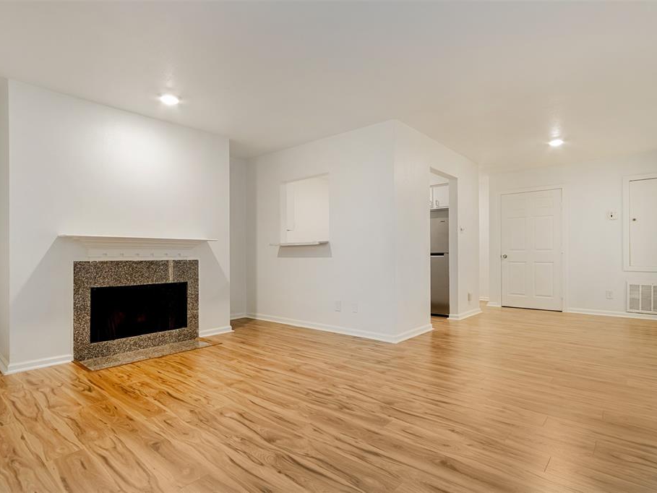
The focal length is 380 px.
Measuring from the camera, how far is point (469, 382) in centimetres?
296

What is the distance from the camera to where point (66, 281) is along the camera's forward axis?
3497mm

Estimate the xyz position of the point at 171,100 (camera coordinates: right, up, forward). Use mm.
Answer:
(-1539, 1433, 3681)

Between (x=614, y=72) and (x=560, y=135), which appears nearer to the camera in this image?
(x=614, y=72)

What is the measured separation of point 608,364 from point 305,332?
311cm

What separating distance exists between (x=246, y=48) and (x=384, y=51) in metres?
1.03

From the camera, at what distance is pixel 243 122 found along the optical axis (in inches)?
172

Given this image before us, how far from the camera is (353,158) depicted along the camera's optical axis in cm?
473

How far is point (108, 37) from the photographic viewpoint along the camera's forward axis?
262cm

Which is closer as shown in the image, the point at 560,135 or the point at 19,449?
the point at 19,449

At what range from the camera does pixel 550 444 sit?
6.53 ft

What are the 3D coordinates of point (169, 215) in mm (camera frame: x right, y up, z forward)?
(-1825, 360, 4307)

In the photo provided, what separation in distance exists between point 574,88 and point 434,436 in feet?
11.0

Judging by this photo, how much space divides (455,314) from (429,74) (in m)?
3.75

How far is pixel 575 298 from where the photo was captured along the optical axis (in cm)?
659

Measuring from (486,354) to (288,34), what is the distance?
334 cm

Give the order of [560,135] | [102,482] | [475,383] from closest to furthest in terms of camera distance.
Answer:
[102,482], [475,383], [560,135]

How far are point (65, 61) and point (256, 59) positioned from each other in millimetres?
1504

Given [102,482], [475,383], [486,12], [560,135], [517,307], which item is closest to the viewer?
[102,482]

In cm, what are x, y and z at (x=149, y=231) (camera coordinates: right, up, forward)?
(-197, 16, 413)

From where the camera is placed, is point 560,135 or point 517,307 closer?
point 560,135

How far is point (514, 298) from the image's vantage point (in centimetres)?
720

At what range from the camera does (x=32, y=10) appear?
2309 mm
